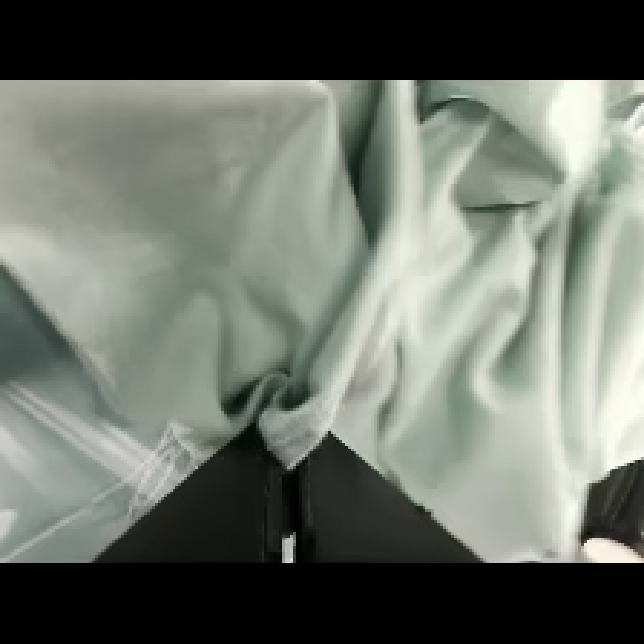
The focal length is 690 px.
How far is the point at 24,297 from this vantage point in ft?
0.448
